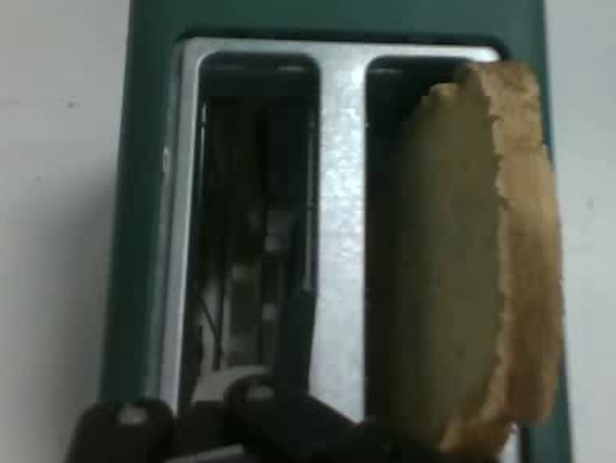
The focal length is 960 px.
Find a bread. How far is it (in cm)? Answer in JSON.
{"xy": [471, 305], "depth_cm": 23.7}
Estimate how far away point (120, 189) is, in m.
0.276
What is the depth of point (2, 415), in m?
0.399
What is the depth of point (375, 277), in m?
0.325
